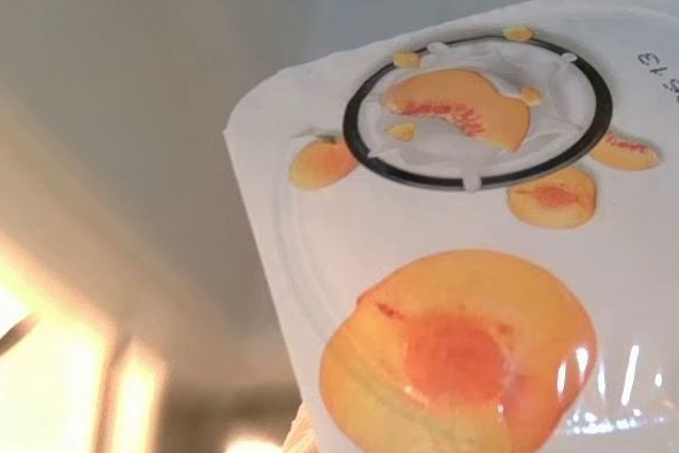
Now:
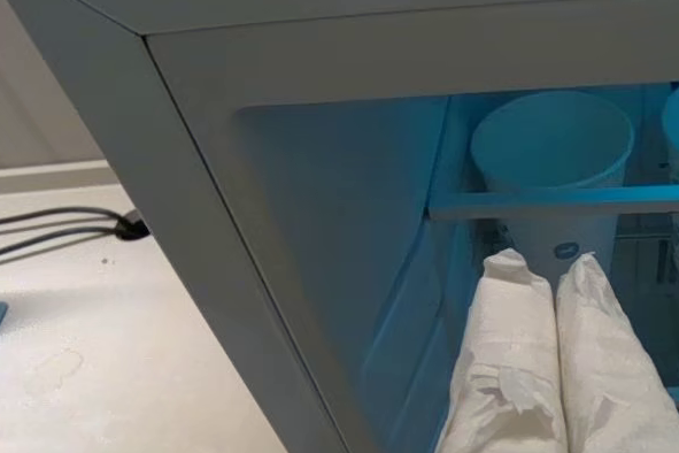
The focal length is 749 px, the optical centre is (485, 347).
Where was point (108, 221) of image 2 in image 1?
out of view
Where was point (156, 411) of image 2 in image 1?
out of view
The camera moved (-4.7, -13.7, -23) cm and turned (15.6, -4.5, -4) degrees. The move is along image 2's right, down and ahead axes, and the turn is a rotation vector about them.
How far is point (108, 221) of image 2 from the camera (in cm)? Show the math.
Match in image 1: out of view, so can't triangulate
Depth by eye ≈ 83.9 cm
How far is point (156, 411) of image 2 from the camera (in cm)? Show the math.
Match in image 1: out of view, so can't triangulate
Depth by eye ≈ 65.5 cm
